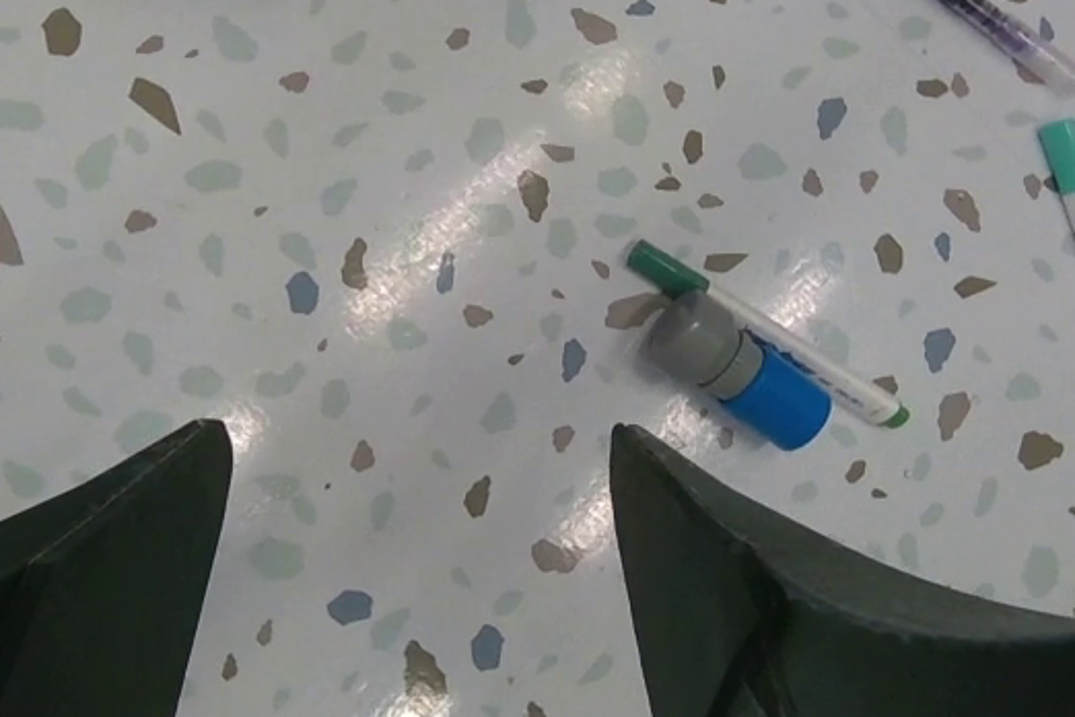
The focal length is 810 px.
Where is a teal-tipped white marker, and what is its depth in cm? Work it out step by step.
Pixel: (863, 396)
Edge pixels: (630, 250), (903, 423)
Span in pixels = sqrt((903 - 630)**2 + (423 - 250)**2) = 323 px
True span ~ 12.6 cm
Distance = focal length * true span / span in pixels = 810 * 12.6 / 323 = 31.6 cm
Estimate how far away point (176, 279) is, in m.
0.29
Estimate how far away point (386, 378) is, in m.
0.30
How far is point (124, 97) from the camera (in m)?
0.30
